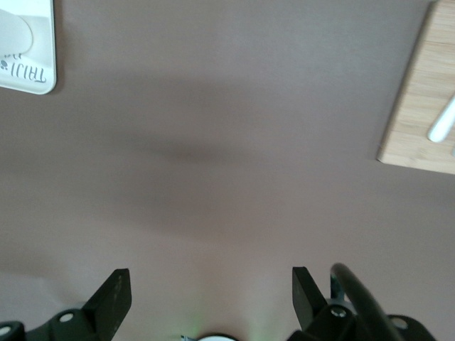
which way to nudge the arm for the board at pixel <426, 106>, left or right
right
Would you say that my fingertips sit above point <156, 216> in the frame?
no
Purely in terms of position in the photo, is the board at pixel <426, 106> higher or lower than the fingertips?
higher
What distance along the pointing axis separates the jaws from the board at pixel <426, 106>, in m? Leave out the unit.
0.27
